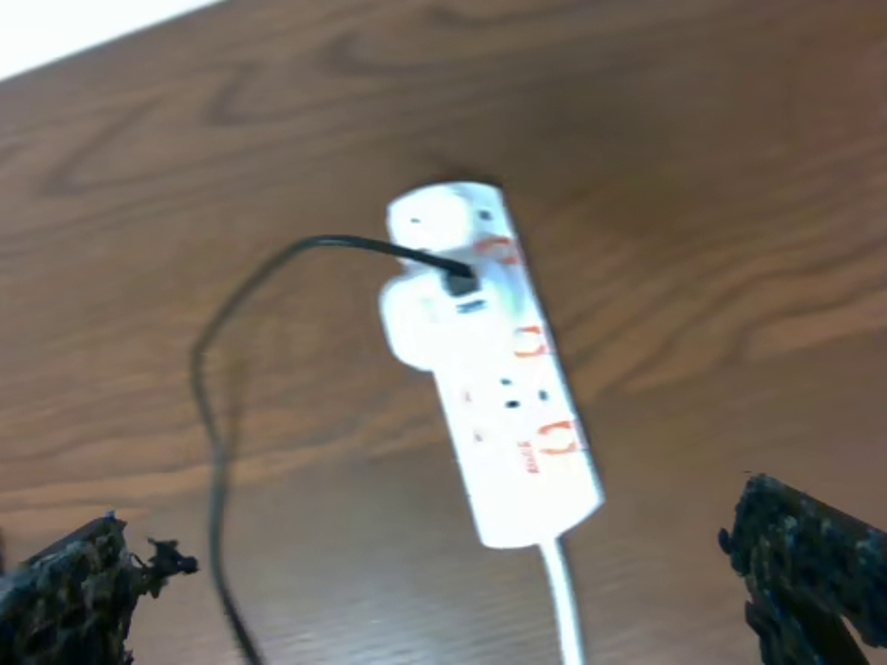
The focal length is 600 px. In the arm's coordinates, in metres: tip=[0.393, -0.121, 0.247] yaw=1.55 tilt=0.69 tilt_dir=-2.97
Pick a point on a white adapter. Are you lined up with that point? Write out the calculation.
White adapter: at (470, 333)
Spot straight below the gripper: (479, 502)
Gap right in the picture ≈ -0.001 m
Gap up in the picture ≈ 0.085 m
Picture right, in the arm's axes = (cos(yaw), sin(yaw)) = (cos(1.55), sin(1.55)) = (0.021, 1.000)
Picture up, in the arm's axes = (-sin(yaw), cos(yaw)) = (-1.000, 0.021)
Move = gap right × picture right + gap up × picture up = -0.001 × (0.021, 1.000) + 0.085 × (-1.000, 0.021) = (-0.085, 0.001) m
Target = tip + move = (0.393, -0.121) + (-0.085, 0.001) = (0.308, -0.120) m
Length of the move = √((-0.085)² + 0.001²) = 0.085 m
Lined up (within 0.02 m)? 0.085 ≥ 0.02, so no
